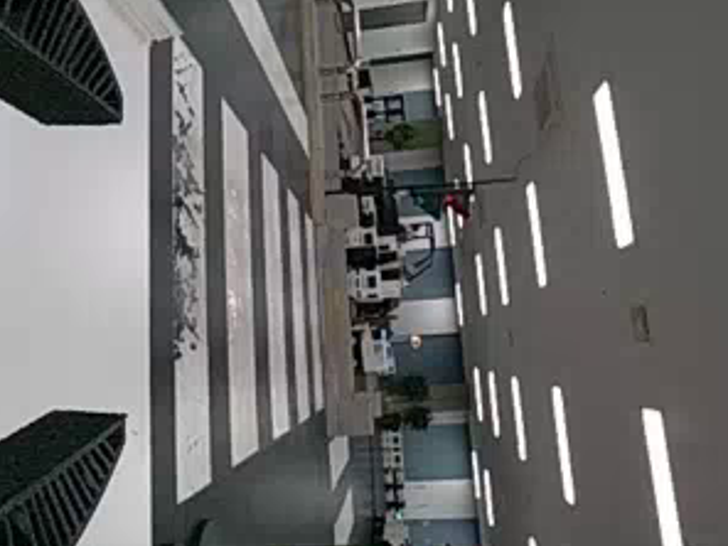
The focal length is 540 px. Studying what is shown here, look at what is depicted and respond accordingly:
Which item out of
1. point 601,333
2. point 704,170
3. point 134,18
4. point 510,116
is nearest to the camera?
point 134,18

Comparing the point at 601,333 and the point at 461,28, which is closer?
the point at 601,333

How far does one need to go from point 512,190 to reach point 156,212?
6.216m

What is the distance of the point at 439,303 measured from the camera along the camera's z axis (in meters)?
15.245

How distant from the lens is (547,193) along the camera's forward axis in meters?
5.991

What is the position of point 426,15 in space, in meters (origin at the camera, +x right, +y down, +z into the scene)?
(1.607, -6.692, 13.904)

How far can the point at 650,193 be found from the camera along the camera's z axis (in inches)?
143.24

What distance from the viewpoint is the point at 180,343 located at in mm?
2411

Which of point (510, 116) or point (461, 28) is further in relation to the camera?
point (461, 28)

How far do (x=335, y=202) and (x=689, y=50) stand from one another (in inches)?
174.86

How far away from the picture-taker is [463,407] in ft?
47.868

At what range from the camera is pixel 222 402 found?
9.503ft

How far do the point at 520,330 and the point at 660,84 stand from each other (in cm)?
498.3

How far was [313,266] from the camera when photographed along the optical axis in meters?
6.304

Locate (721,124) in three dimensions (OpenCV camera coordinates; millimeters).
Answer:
(1811, -759, 2831)

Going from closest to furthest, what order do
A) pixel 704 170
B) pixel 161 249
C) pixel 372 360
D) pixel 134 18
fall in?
pixel 134 18, pixel 161 249, pixel 704 170, pixel 372 360

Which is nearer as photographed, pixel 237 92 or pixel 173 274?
pixel 173 274

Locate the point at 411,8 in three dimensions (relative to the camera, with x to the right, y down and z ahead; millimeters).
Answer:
(1210, -6801, 13703)

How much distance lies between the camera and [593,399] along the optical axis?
5035 mm

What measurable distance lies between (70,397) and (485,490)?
43.801ft

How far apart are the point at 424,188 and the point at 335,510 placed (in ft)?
13.474

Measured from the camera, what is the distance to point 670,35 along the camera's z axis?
3.231 meters

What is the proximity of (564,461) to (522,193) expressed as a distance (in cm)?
326.3
